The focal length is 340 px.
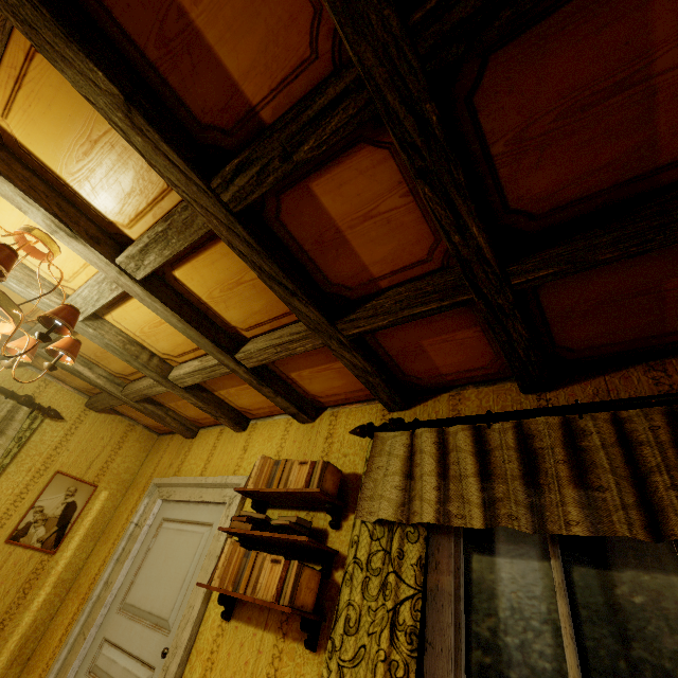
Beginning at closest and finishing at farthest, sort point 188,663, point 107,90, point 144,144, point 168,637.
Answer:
point 107,90, point 144,144, point 188,663, point 168,637

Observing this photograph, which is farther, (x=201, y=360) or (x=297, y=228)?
(x=201, y=360)

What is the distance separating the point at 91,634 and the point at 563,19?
4.48m

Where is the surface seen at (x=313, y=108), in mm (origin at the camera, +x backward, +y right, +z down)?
(-1047, -80, -712)

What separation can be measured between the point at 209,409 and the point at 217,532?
969 millimetres

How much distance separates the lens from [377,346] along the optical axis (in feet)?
6.69

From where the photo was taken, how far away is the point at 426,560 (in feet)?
5.41

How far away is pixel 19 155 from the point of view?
1.54 metres

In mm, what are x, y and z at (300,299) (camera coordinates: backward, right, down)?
(-1686, -192, -198)

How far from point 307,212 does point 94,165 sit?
972 millimetres

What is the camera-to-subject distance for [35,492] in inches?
126

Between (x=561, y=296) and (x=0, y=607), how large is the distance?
4.77 metres

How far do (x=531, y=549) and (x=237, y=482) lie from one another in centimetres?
208

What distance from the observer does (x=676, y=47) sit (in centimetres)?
87

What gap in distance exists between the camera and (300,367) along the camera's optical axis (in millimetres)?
2389

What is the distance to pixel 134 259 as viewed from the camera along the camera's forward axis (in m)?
1.74

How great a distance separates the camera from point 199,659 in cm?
201

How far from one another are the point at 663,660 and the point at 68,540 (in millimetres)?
4408

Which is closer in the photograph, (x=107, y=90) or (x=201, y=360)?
(x=107, y=90)

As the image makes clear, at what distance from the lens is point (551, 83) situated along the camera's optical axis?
972mm

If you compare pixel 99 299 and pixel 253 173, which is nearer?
pixel 253 173

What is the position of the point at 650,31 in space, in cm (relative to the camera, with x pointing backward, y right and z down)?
(-86, 79, -78)

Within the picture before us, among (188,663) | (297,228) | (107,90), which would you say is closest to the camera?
(107,90)
